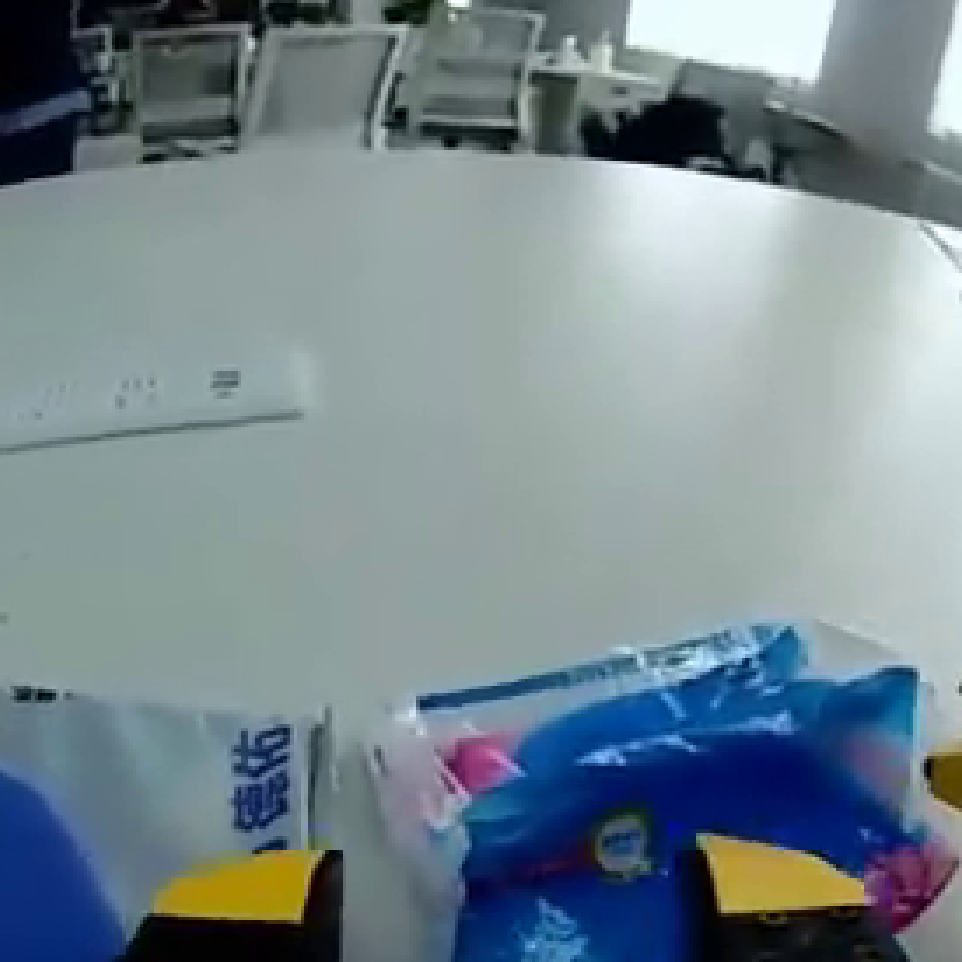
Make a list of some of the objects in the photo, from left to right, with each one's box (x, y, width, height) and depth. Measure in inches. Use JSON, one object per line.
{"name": "white office chair", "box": [129, 24, 123, 133], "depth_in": 89.2}
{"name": "white office chair", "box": [238, 24, 168, 126], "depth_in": 62.7}
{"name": "white office chair", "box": [409, 10, 137, 140], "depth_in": 102.2}

